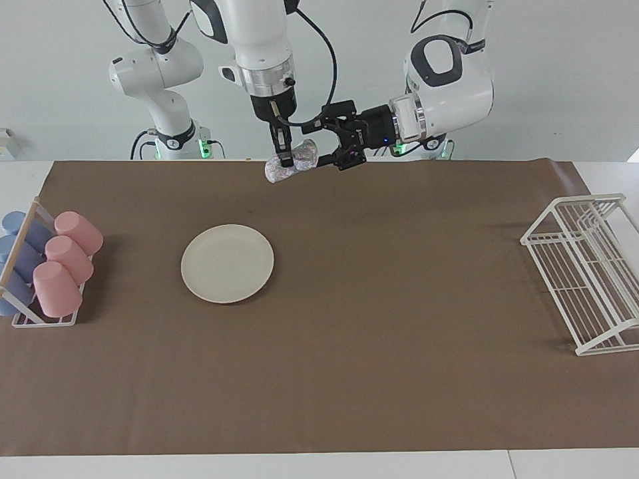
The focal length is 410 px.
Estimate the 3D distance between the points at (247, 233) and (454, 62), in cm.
61.7
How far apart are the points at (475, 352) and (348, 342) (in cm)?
28.0
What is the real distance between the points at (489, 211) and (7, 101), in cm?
195.3
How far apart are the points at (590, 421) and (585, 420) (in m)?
0.010
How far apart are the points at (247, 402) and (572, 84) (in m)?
1.910
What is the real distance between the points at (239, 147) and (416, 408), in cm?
152.5
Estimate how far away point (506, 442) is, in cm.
79.5
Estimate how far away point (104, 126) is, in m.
1.869
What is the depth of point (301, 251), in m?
1.054
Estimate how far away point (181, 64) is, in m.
1.108
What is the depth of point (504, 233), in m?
1.097
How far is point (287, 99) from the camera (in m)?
0.659
